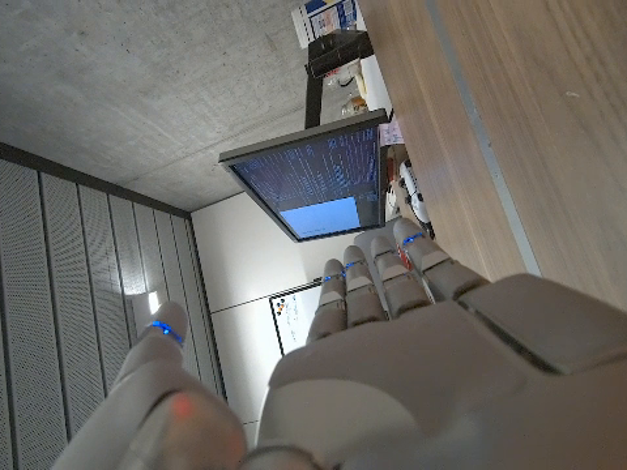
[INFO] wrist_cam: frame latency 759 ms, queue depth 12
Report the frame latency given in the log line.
The frame latency is 759 ms.

In this picture, how far from the camera is the monitor near (314,176)? Measure in m.
Around 0.75 m

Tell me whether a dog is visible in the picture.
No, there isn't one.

Identify the one closer to the camera: the spot at (596,193) or the spot at (81,291).
The spot at (596,193)

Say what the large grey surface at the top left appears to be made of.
Concrete

I'm wondering how far the spot at (81,291) is from the monitor near (314,176). Measure in m.
Around 1.42 m

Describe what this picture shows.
A robotic hand with blue-lit fingertips reaches out beside a wood-look surface in a tilted view of a room, with a lit screen and a whiteboard beyond it.

